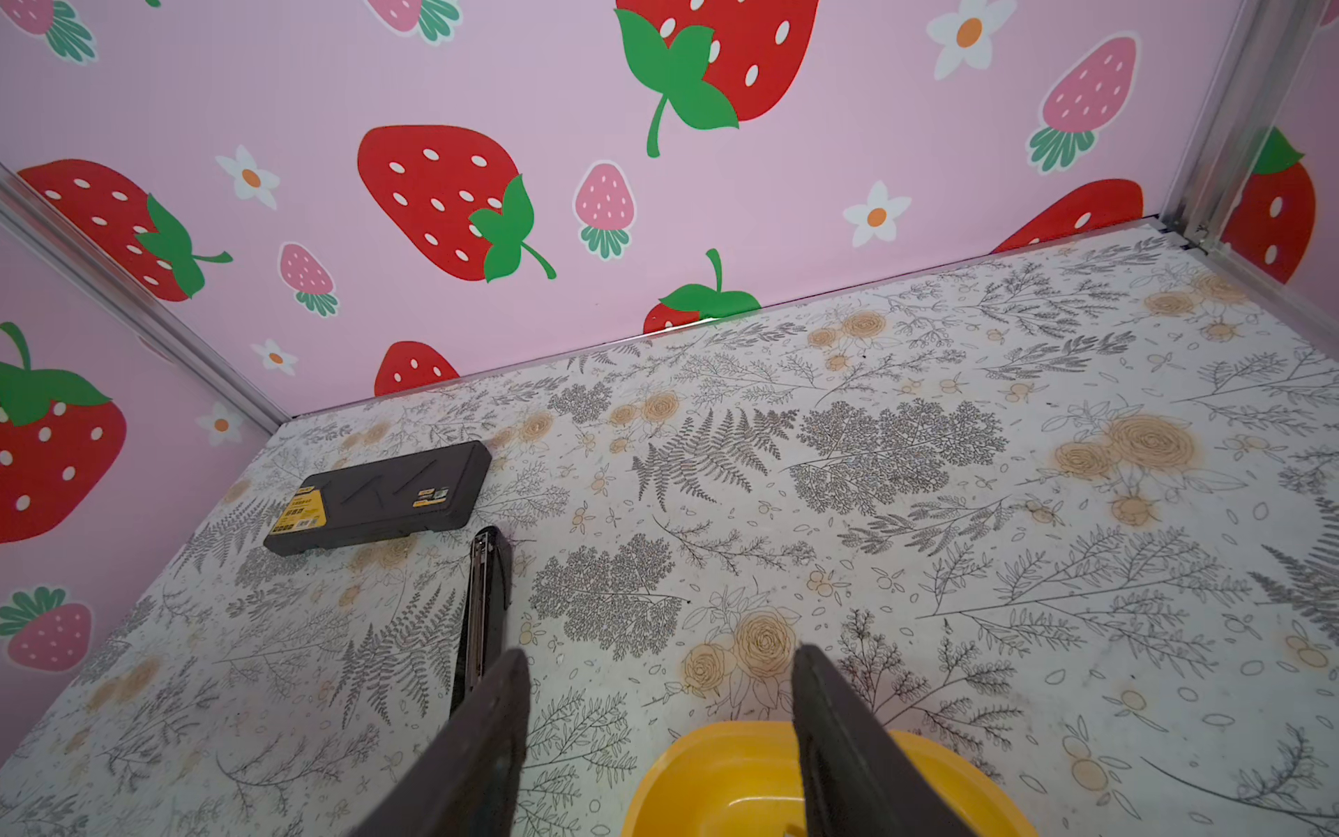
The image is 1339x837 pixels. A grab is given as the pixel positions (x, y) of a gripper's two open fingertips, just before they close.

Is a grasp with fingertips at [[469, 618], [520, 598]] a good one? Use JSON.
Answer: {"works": true}

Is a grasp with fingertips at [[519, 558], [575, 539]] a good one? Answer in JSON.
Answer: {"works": false, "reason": "misses"}

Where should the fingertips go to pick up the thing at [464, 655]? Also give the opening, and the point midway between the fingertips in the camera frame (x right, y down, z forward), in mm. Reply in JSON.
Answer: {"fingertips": [[449, 658], [529, 656]], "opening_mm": 70, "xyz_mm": [-129, 174, 348]}

